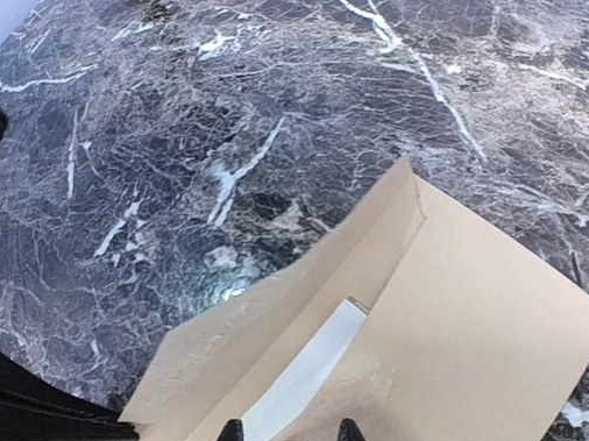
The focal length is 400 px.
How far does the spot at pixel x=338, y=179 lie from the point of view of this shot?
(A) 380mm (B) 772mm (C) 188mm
C
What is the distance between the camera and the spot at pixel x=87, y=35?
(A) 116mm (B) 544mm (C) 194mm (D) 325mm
D
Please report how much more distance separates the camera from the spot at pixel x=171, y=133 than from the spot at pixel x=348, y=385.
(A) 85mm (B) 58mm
A
